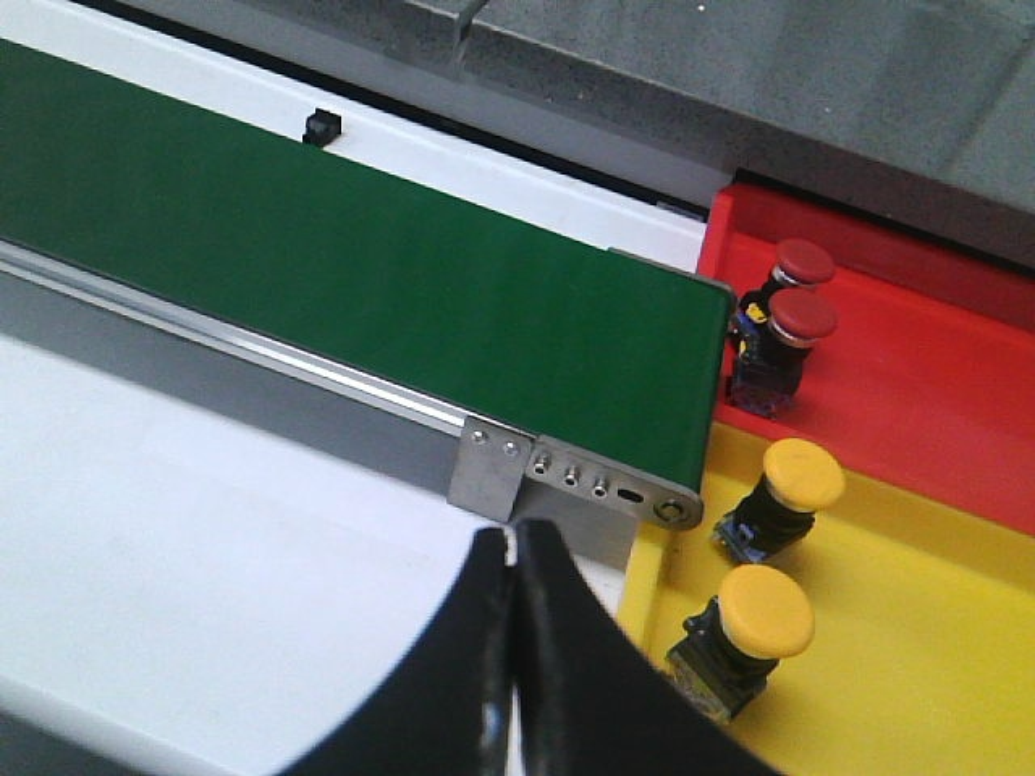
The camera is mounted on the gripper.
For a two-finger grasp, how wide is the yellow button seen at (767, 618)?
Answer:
About 0.037 meters across.
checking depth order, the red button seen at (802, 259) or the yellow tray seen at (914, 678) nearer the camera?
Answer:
The closer one is the yellow tray.
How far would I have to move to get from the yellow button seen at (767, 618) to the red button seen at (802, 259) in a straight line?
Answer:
They're about 0.248 meters apart.
